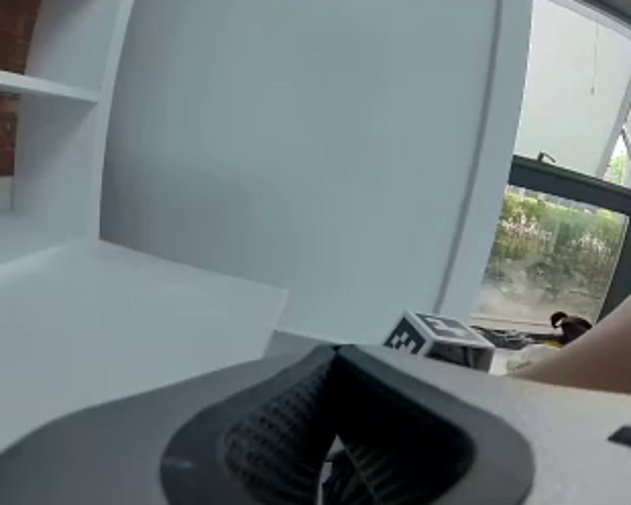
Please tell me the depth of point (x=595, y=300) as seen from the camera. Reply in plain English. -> Point (x=595, y=300) has a depth from the camera of 1.262 meters.
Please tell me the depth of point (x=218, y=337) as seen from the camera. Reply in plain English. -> Point (x=218, y=337) has a depth from the camera of 0.371 meters.
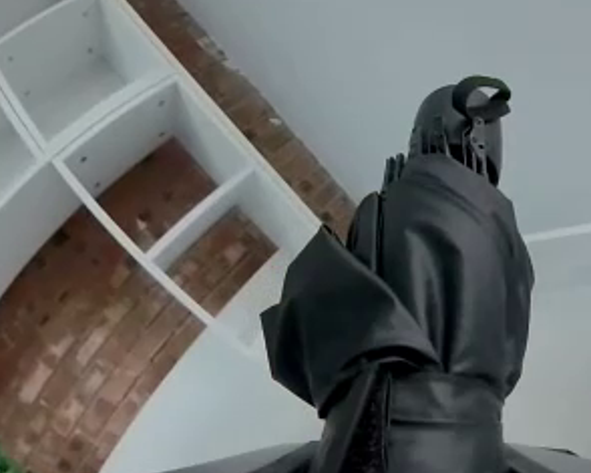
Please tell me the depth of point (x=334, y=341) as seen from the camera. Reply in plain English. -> Point (x=334, y=341) has a depth from the camera of 0.085 meters.
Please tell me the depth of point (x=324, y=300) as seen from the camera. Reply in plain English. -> Point (x=324, y=300) has a depth from the camera of 0.093 meters.
